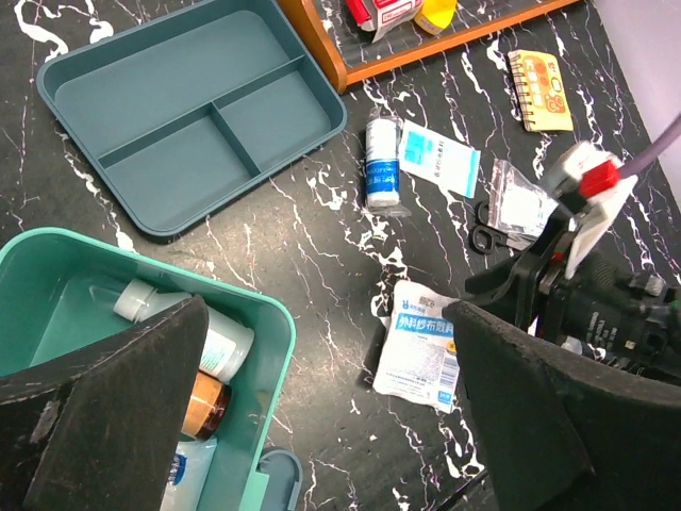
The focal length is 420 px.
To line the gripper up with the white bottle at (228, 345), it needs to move 0.076 m left.
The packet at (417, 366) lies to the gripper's right.
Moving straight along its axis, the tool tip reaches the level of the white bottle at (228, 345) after 0.067 m.
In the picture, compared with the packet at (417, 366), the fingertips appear higher.
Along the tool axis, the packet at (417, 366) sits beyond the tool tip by 0.096 m.
